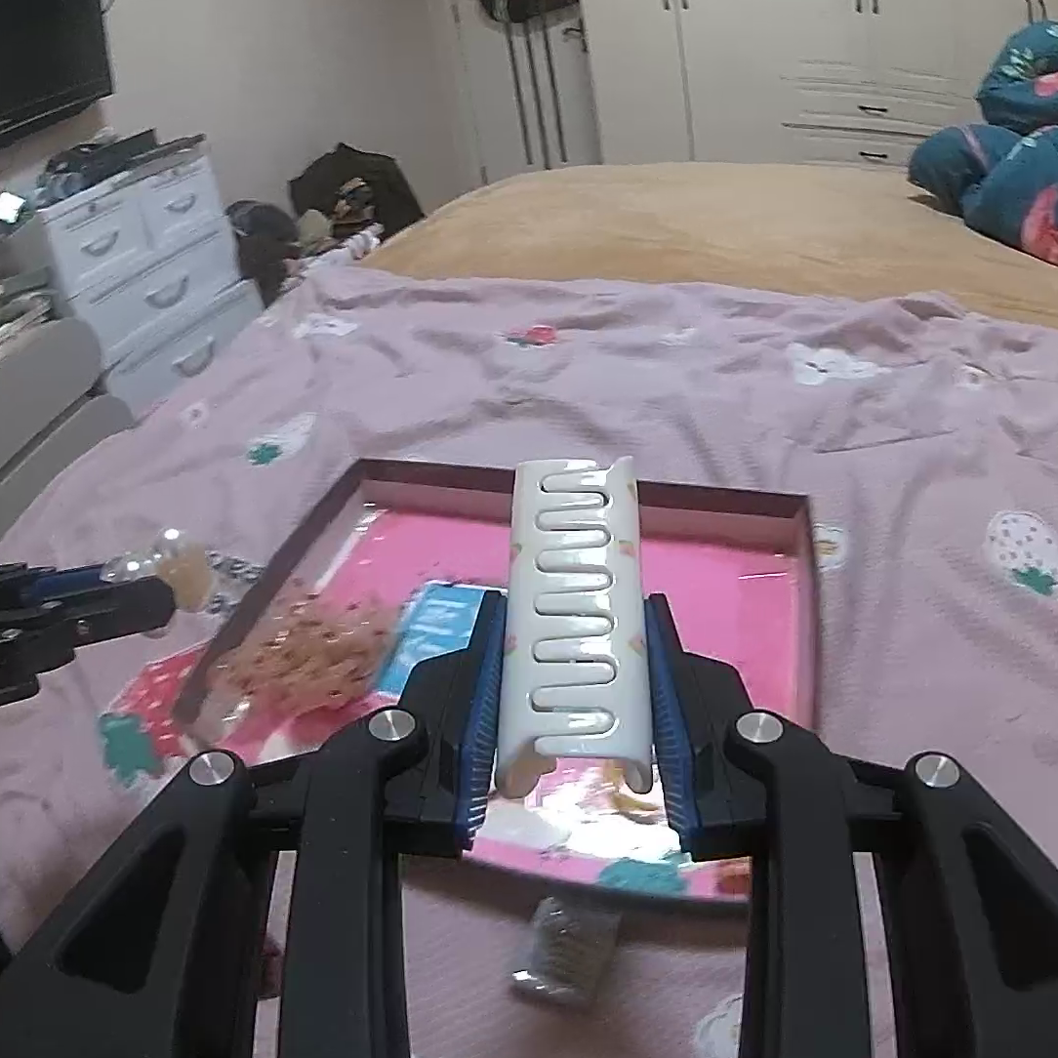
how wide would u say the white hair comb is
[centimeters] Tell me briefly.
Around 2.5 cm, I'd say.

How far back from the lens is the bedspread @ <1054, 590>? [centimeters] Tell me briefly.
25.8 cm, roughly.

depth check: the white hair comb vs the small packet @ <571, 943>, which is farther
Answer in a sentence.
The small packet is the more distant one.

